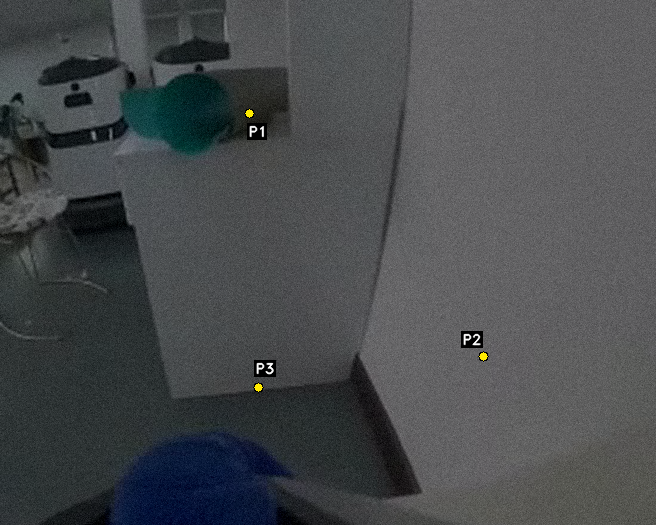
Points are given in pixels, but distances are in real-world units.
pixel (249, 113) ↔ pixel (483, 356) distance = 0.61 metres.
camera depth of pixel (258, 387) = 1.04 metres.
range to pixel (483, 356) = 0.63 metres.
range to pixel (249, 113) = 0.67 metres.
